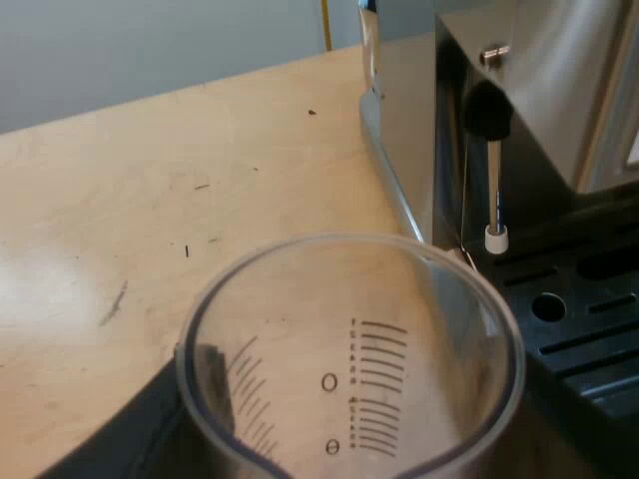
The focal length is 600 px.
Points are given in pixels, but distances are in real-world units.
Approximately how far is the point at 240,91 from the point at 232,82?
0.018 metres

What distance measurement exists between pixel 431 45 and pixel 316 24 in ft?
2.749

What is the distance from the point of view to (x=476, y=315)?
0.352 feet

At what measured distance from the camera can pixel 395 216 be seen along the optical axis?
457mm

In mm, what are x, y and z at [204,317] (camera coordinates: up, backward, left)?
(-11, -104, 21)

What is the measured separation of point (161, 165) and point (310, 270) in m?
0.464

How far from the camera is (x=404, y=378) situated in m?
0.130

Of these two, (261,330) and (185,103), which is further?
(185,103)

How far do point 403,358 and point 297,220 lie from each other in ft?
1.217

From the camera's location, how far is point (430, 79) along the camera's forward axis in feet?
0.984

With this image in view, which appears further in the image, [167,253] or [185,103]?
[185,103]

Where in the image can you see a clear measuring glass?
[349,359]

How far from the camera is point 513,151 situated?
32.7 centimetres

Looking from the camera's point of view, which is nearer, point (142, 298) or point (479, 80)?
point (479, 80)

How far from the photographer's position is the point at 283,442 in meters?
0.145

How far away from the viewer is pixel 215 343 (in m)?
0.109

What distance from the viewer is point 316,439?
5.80 inches

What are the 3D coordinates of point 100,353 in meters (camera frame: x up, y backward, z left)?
(-0.072, -0.442, 0.165)
